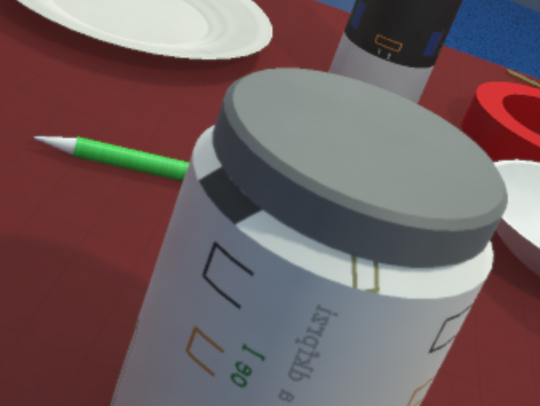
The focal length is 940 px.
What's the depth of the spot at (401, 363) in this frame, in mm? About 251 mm
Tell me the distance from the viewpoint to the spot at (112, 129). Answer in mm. About 478 mm
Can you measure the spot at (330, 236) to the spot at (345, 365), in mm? About 36 mm
